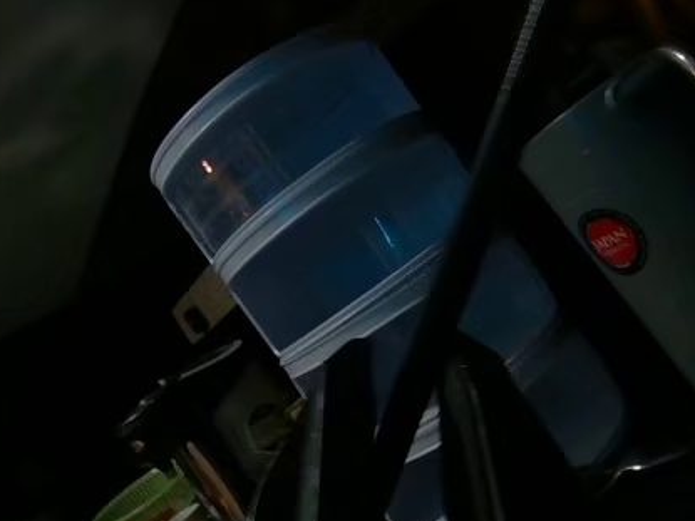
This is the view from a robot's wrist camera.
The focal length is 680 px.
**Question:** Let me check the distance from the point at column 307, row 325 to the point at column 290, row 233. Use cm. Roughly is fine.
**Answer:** Around 8 centimeters

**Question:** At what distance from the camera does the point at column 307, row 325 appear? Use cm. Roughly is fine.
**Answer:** Around 54 centimeters

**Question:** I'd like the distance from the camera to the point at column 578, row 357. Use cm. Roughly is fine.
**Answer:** Around 54 centimeters

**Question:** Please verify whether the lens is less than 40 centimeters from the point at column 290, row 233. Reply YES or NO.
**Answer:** NO

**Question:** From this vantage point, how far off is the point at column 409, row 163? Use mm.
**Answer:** Around 533 millimeters

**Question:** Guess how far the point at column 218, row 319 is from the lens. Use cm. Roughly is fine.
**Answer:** Around 105 centimeters

